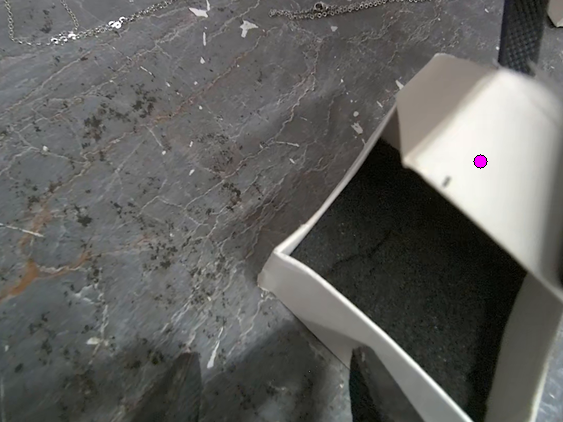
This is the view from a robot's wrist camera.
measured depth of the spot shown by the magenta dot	0.065 m
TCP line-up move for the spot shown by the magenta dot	right: 0.038 m; up: 0.061 m
